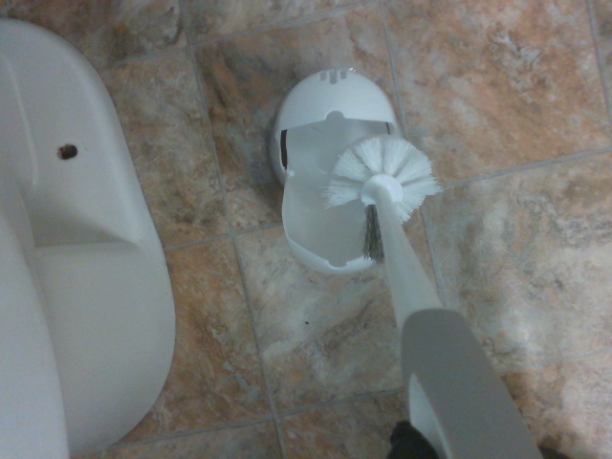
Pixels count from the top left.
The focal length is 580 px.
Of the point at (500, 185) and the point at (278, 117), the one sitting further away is the point at (500, 185).
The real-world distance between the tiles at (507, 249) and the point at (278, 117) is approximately 28 centimeters.
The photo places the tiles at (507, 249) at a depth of 58 centimeters.
